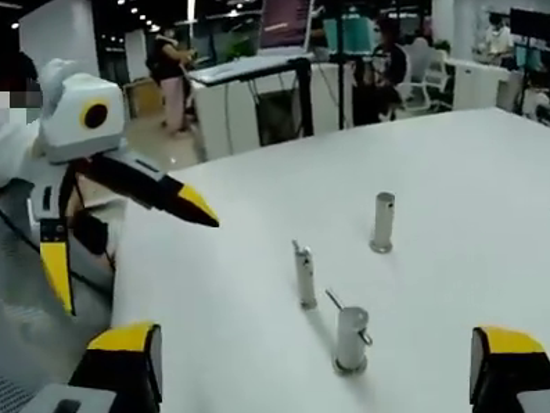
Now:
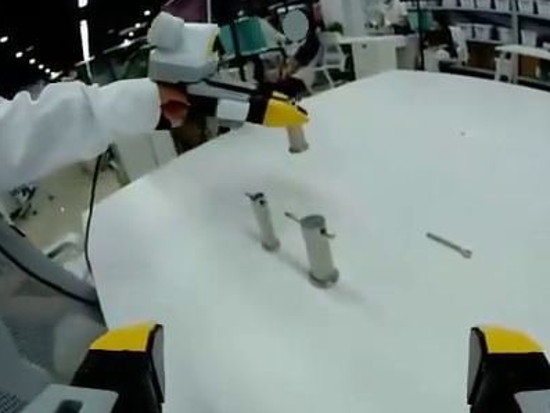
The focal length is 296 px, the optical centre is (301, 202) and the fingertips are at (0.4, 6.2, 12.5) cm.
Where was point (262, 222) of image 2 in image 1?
[302, 280]
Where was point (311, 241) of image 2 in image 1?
[344, 333]
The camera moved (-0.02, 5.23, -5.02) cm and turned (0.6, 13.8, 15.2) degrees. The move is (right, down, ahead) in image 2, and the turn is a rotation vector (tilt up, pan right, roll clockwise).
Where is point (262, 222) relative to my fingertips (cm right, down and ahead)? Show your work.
In image 1: (302, 280)
Lens distortion: small
With the camera's turn undone = (302, 280) rotated by (-0.6, -13.8, -15.2) degrees = (252, 291)
Disparity in y = 291 - 222 = 69 px
Pixels from centre = 291 - 202 = 89 px
Depth = (focal length * move down - pixels from centre * move ahead) / disparity = (296 * 5.23 - 89 * (-5.02)) / 69 = (1548.08 - (-446.78)) / 69 = 1994.86 / 69 = 28.9 cm
Right of the camera = (x - centre x) * depth / focal length = (262 - 301) * 28.9 / 296 = -3.8 cm
Down from the camera = (y - centre y) * depth / focal length = (222 - 202) * 28.9 / 296 = 2.0 cm
Offset = (right, down, depth) - fingertips = (-3.8, 2.0, 28.9) - (0.4, 6.2, 12.5) = (-4.2, -4.2, 16.4) cm
Is that point where the fingertips would close? no
